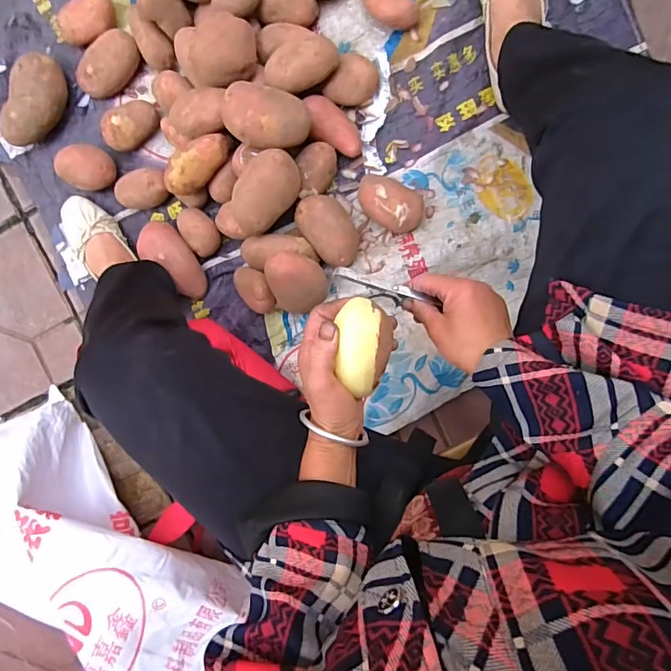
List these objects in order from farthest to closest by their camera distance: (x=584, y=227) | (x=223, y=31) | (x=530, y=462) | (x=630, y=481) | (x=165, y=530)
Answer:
(x=165, y=530), (x=223, y=31), (x=530, y=462), (x=584, y=227), (x=630, y=481)

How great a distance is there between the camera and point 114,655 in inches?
28.03

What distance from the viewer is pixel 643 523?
32.7 cm

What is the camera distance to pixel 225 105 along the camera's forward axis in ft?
2.20

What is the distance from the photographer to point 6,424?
0.82m

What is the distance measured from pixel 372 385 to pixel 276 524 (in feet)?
0.47

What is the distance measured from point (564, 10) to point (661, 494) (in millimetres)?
708

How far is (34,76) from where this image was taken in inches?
29.15

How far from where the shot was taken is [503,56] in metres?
0.64

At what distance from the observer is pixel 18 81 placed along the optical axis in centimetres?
75.0

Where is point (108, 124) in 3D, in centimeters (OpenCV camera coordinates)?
(-36.0, -33.5, 75.4)

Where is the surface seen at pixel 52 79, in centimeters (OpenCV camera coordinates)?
(-45.0, -40.8, 75.7)

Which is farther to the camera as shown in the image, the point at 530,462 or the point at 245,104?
the point at 245,104

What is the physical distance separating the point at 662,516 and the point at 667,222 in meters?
0.21

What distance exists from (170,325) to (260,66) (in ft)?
1.47

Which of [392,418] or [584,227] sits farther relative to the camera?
[392,418]

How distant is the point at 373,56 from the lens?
72.0 centimetres

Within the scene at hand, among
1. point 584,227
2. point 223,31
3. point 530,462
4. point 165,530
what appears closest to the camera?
point 584,227

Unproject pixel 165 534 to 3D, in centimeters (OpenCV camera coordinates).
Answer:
(-27.4, 32.1, 76.7)

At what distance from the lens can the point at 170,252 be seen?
0.76 meters

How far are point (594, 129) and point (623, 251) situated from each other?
9.7 cm

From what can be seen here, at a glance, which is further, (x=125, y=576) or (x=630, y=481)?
(x=125, y=576)

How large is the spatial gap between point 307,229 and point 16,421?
0.60 m
